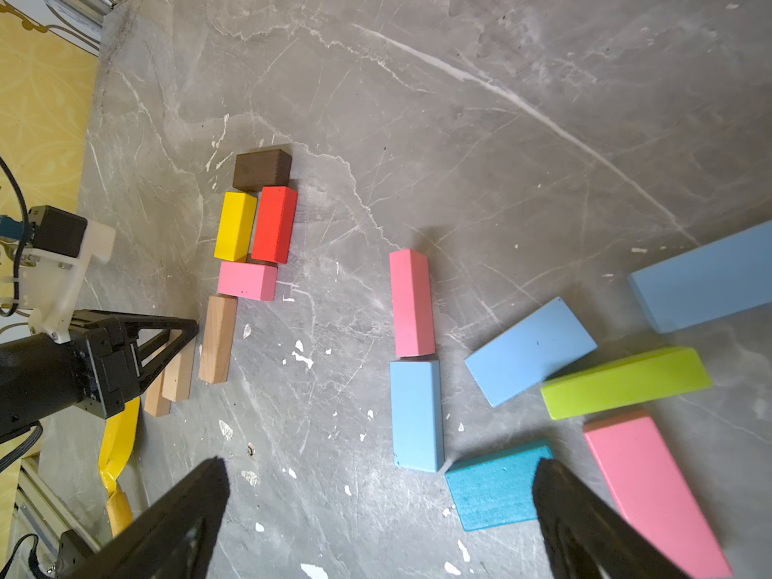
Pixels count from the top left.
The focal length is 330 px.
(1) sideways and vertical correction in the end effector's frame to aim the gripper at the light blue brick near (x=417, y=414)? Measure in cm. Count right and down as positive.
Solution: (2.6, 6.4)
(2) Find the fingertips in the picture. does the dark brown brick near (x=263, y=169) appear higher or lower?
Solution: higher
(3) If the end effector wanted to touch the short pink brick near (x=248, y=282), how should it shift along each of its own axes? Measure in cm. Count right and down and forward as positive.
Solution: (-11.1, 3.3, 19.6)
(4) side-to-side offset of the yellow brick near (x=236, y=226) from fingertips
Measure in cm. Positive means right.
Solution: -12.9
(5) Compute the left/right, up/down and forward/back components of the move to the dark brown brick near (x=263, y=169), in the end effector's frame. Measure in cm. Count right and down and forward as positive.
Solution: (-10.0, -4.9, 24.1)
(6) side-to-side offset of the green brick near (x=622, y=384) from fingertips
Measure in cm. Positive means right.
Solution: 10.7
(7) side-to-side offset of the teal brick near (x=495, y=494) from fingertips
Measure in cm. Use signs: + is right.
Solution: 6.4
